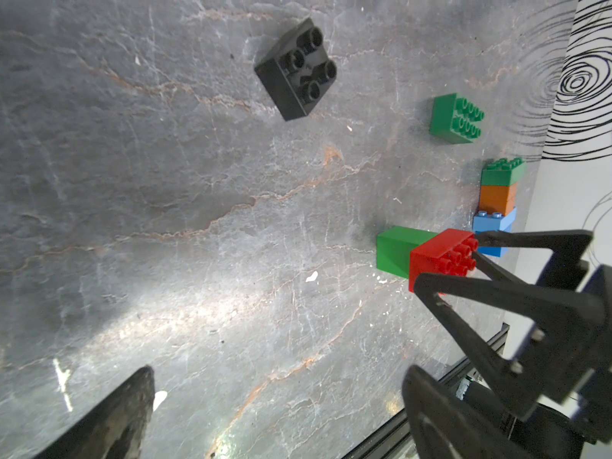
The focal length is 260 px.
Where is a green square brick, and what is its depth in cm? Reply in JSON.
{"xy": [502, 173], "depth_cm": 33.6}
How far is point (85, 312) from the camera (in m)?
0.110
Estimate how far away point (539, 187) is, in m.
0.573
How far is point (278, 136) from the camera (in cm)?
15.2
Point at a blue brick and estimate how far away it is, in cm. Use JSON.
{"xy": [487, 222], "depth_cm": 35.1}
